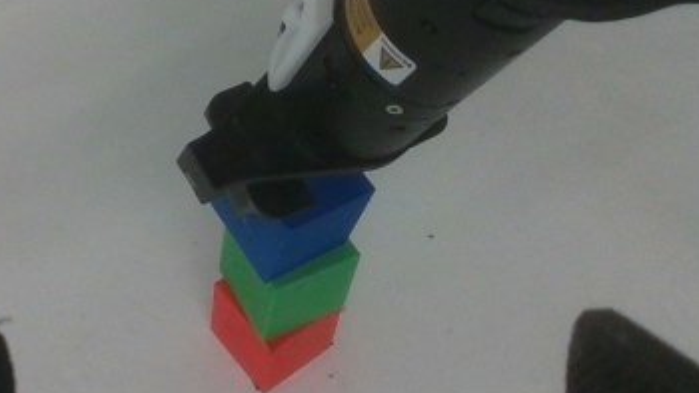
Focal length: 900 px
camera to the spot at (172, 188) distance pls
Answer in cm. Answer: About 58.9 cm
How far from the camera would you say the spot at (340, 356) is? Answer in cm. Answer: About 53.1 cm
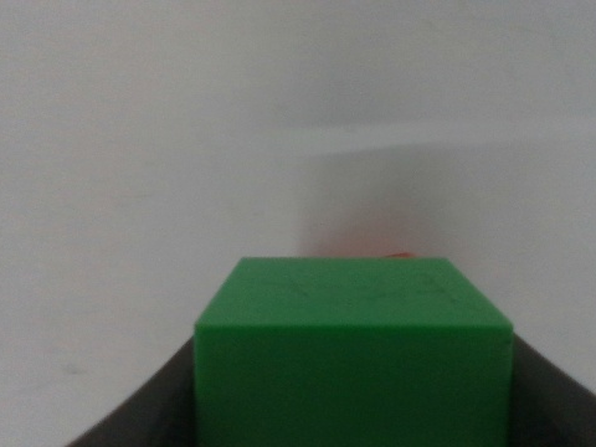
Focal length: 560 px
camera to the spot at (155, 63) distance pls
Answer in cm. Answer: About 23.1 cm
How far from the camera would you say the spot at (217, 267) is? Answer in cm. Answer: About 23.4 cm
